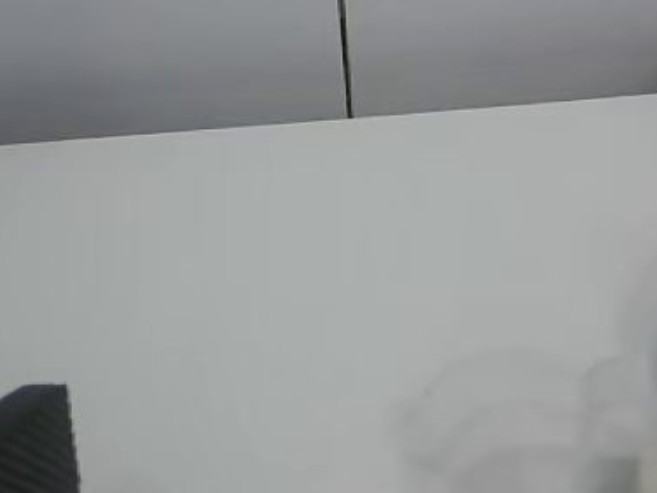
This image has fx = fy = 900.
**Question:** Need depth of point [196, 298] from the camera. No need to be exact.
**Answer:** 16 inches

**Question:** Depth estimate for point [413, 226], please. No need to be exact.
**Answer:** 17 inches

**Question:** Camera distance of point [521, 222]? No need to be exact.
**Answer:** 17 inches

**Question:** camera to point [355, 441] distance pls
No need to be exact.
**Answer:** 13 inches

